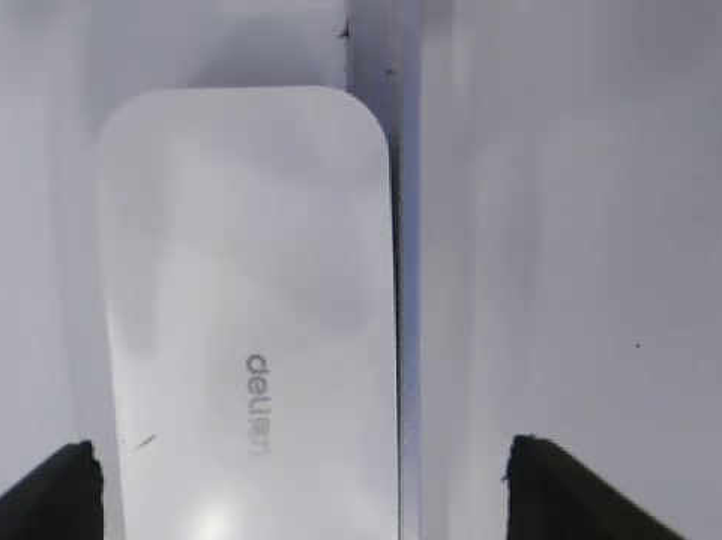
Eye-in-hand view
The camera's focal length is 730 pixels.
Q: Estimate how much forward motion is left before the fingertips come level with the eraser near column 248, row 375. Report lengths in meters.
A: 0.038 meters
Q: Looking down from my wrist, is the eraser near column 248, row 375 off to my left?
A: Yes
